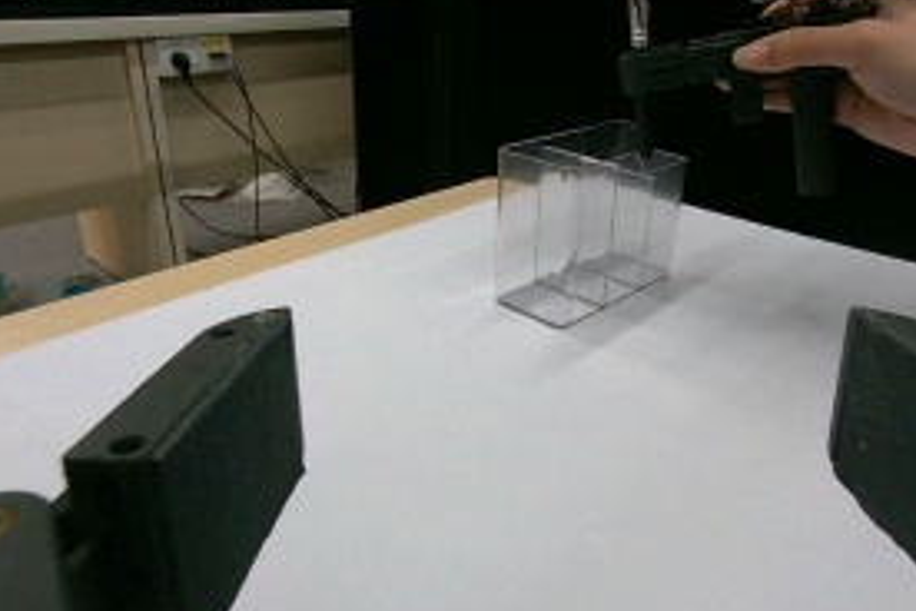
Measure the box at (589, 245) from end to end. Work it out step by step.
Actual span ≈ 12.5 cm
Endpoints: (587, 314), (593, 128)
Apparent span = √((593 - 587)² + (314 - 128)²) = 186 px
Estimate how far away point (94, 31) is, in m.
1.302
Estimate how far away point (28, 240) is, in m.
2.043
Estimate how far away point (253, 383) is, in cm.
8.2
